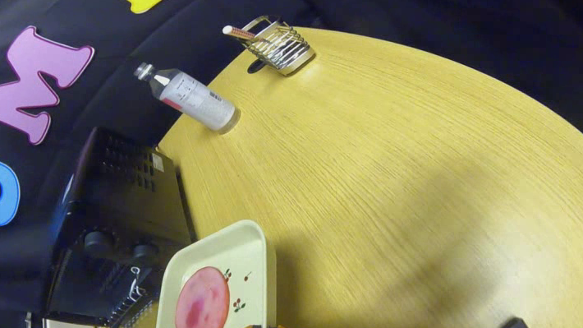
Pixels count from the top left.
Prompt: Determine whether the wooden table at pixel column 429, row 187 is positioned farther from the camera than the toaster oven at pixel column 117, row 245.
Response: No

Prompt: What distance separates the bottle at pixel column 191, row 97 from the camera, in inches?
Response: ~15.4 inches

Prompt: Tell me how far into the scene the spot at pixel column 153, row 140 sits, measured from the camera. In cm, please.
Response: ~76.5 centimeters

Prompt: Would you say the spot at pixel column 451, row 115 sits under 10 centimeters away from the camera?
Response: No

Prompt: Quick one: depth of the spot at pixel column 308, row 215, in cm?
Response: ~27.8 centimeters

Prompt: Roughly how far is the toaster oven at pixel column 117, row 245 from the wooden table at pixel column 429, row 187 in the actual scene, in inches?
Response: ~13.5 inches

